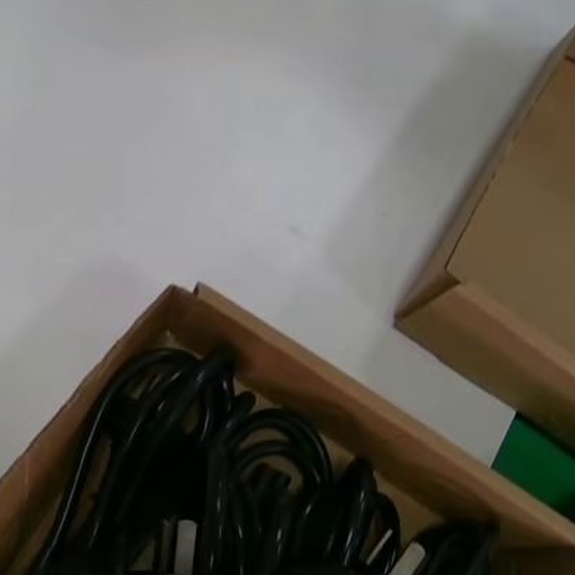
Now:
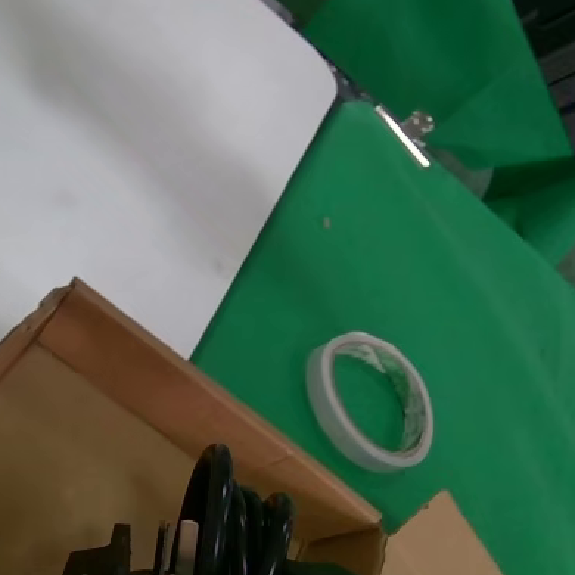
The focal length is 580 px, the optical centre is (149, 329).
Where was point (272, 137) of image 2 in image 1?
out of view
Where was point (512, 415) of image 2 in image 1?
out of view
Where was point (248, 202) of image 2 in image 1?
out of view
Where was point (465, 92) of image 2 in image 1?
out of view
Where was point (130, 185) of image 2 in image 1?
out of view
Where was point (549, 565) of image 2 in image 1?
out of view
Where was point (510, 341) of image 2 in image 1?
out of view
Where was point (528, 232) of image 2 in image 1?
out of view
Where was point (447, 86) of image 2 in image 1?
out of view
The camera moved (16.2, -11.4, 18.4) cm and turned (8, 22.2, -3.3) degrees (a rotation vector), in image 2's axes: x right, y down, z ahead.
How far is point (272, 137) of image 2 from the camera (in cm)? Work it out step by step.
Match in image 1: out of view, so can't triangulate
Estimated depth ≈ 45.7 cm
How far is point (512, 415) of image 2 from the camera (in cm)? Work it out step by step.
Match in image 1: out of view, so can't triangulate
Estimated depth ≈ 44.5 cm
